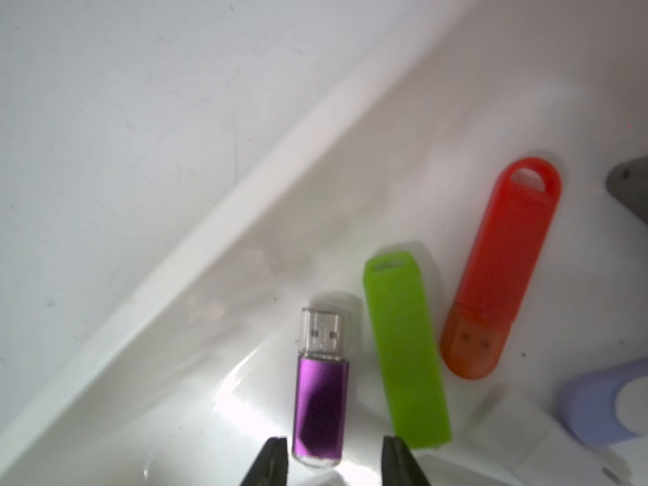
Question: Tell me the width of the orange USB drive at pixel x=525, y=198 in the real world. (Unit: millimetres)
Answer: 18 millimetres, roughly.

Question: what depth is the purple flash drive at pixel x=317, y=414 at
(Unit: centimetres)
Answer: Estimated at 11 centimetres.

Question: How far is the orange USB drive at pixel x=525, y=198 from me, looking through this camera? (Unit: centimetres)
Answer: Depth: 9 centimetres.

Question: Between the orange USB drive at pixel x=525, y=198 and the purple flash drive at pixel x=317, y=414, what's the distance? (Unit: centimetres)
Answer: Around 9 centimetres.

